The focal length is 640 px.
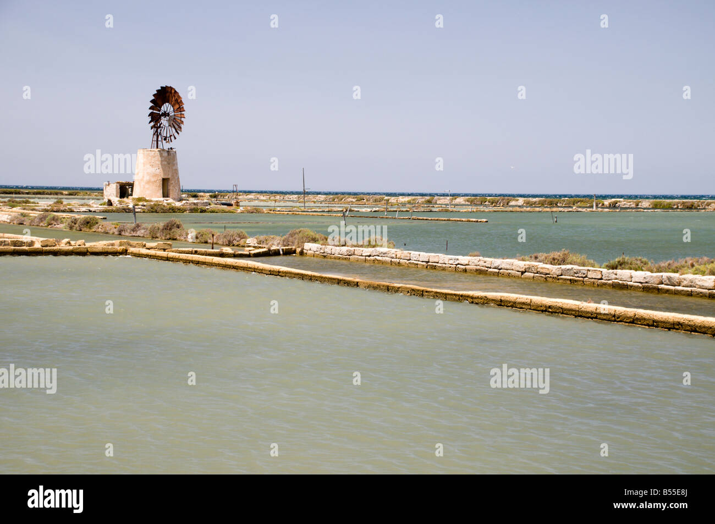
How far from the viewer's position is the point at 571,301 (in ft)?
34.8

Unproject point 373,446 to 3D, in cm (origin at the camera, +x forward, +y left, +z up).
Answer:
(508, -13, -147)

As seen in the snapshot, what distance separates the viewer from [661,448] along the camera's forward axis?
509 centimetres

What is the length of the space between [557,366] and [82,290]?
370 inches

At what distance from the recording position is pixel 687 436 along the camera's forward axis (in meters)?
5.33

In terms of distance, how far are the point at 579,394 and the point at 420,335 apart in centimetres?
304

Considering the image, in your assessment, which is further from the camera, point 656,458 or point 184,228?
point 184,228

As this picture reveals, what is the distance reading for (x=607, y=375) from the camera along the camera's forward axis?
279 inches

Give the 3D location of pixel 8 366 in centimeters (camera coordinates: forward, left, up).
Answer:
(709, 387, -116)

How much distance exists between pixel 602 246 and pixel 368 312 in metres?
21.2

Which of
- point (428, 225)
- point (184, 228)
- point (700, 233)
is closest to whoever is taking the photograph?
point (184, 228)

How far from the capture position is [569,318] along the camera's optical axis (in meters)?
10.3

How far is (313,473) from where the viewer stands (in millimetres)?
4594

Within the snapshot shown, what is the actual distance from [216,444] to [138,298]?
24.7ft

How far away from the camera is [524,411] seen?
19.6ft

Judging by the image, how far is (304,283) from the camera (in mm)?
14250

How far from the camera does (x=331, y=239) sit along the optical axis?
21.3m

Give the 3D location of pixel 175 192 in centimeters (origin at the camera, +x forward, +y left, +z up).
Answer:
(4972, 1416, 544)

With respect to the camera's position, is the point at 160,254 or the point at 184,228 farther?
the point at 184,228

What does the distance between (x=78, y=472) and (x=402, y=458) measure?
7.71ft

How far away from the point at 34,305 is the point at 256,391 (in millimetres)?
6240

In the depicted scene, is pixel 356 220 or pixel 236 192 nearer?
pixel 356 220
